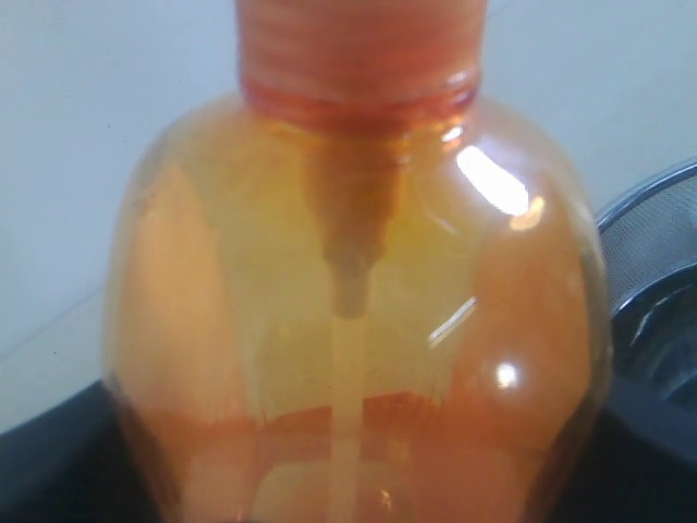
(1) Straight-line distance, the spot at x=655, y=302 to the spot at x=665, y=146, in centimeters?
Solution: 19.5
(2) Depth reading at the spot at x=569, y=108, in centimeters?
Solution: 40.2
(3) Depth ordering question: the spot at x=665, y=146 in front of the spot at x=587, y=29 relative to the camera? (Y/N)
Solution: Y.
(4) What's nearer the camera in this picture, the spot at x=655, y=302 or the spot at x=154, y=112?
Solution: spot at x=655, y=302
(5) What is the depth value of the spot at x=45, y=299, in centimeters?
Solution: 42.9
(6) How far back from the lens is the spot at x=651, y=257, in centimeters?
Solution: 22.2
